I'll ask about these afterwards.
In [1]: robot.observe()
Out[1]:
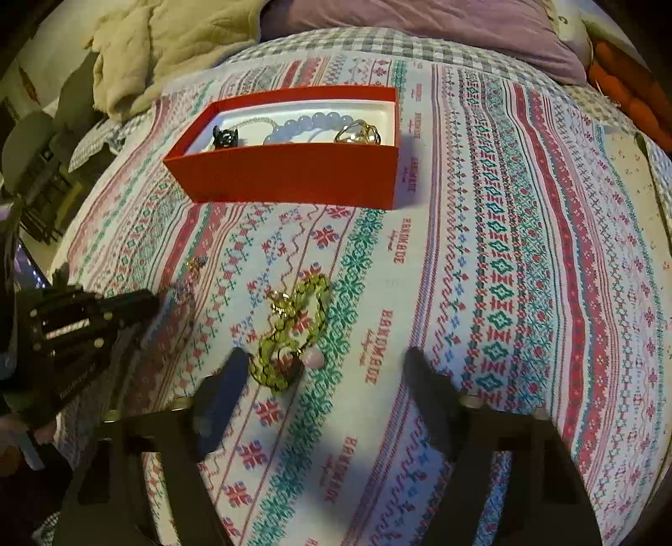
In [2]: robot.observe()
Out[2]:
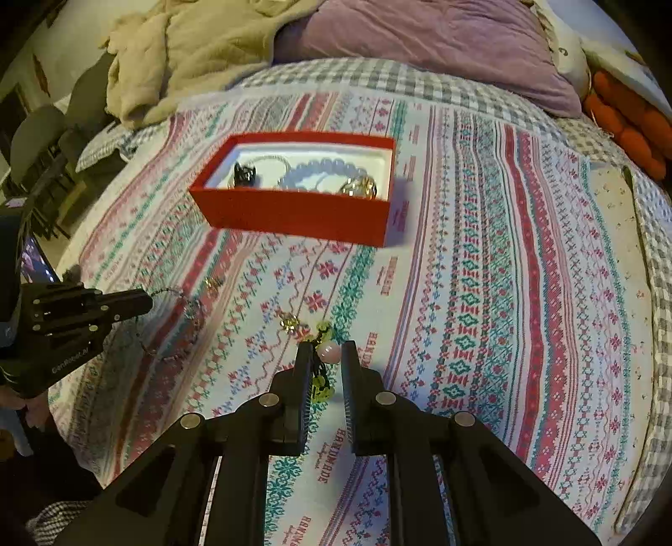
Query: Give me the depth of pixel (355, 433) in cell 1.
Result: about 131 millimeters
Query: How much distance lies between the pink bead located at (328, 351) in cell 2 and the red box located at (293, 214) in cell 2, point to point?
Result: about 149 millimeters
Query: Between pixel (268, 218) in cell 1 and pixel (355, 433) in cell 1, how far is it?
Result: about 173 millimeters
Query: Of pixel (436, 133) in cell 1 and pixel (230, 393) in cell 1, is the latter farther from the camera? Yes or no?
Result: no
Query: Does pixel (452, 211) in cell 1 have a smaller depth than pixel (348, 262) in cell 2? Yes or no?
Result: yes
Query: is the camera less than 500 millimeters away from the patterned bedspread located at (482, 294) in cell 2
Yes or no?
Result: yes
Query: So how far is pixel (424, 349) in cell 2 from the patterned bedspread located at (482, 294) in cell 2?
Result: about 77 millimeters
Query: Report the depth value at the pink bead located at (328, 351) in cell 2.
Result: about 123 millimeters
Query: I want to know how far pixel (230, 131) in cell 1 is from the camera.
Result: about 195 millimeters
